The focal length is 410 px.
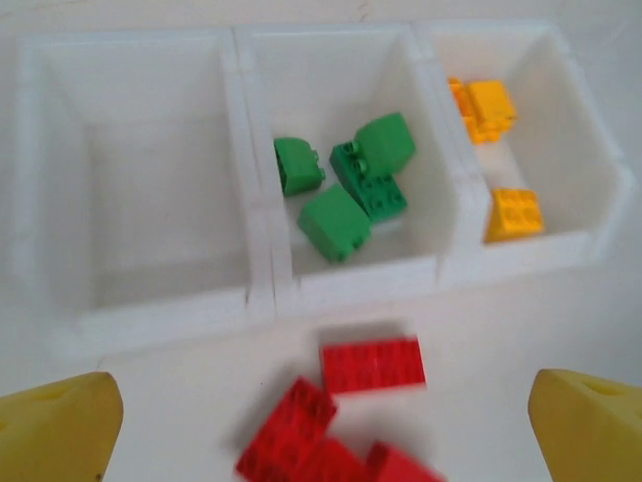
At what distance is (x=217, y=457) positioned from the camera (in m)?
0.244

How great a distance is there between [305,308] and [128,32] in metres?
0.207

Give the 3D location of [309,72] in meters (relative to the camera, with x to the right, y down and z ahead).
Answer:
(-0.009, -0.128, 0.310)

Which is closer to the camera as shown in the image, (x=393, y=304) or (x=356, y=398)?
(x=356, y=398)

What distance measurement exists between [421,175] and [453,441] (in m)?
0.179

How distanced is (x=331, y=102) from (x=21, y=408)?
306 mm

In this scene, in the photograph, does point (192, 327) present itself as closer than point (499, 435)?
Yes

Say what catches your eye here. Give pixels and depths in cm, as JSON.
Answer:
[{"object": "containers", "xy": [266, 295], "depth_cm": 24.0}]

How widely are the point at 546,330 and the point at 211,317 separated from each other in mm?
246

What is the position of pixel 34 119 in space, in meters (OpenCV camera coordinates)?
(-0.160, -0.068, 0.225)

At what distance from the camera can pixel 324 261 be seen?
0.973 feet

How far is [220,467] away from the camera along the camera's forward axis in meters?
0.243

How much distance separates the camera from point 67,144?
0.261 meters

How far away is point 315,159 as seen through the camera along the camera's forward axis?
0.300m

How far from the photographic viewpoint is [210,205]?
11.68 inches

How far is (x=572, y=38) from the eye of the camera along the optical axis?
435mm

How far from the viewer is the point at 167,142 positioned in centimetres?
30.8

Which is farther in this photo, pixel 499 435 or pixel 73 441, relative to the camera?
pixel 499 435
